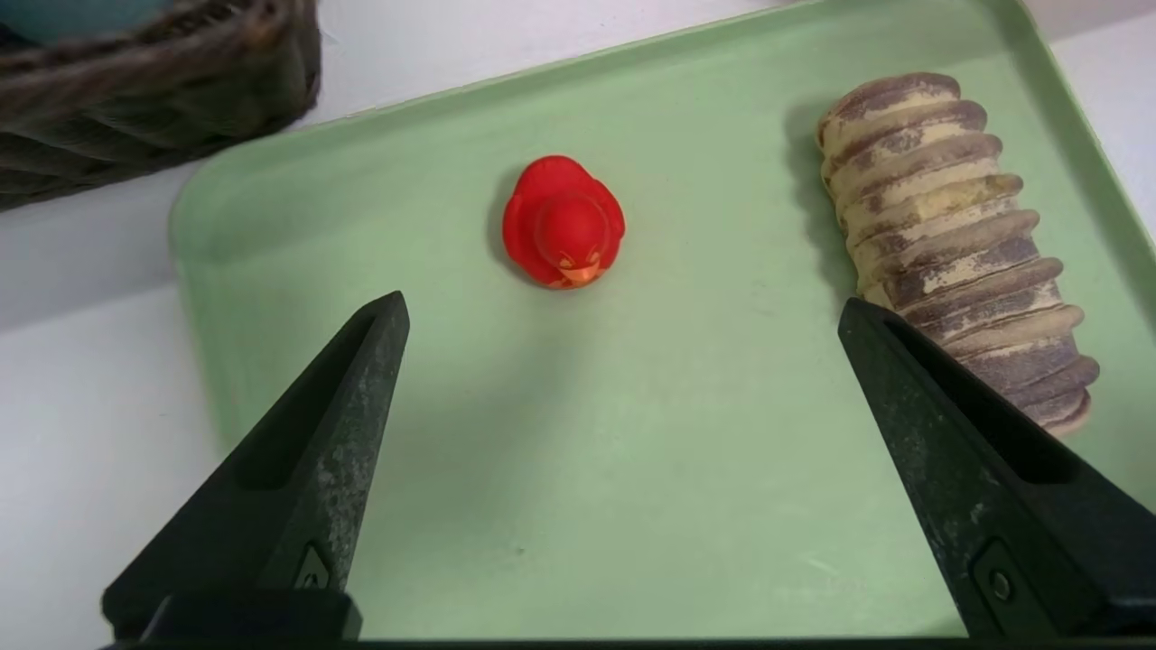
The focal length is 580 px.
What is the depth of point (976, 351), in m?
0.201
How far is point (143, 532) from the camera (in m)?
0.210
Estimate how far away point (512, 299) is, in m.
0.233
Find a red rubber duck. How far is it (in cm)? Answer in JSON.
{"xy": [564, 224], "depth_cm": 19.9}
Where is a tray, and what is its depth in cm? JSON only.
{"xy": [636, 486], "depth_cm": 22.2}
